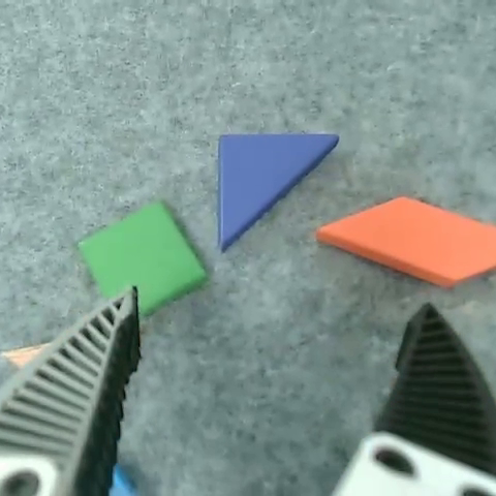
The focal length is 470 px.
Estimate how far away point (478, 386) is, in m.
0.090
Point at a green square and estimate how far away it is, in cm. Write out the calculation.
Location: (141, 255)
Endpoints: (98, 286), (186, 237)
Size in the image = sqrt((186 - 98)**2 + (286 - 237)**2) = 101 px
Real size ~ 3.4 cm
Distance = focal length * real size / size in the image = 470 * 3.4 / 101 = 15.8 cm
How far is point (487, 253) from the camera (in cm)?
15.3
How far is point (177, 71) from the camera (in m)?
0.194
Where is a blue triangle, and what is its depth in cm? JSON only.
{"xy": [262, 176], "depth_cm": 16.7}
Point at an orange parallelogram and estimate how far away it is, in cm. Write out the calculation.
Location: (423, 240)
Endpoints: (409, 274), (431, 205)
Size in the image = sqrt((431 - 409)**2 + (274 - 205)**2) = 72 px
Real size ~ 2.4 cm
Distance = focal length * real size / size in the image = 470 * 2.4 / 72 = 15.7 cm
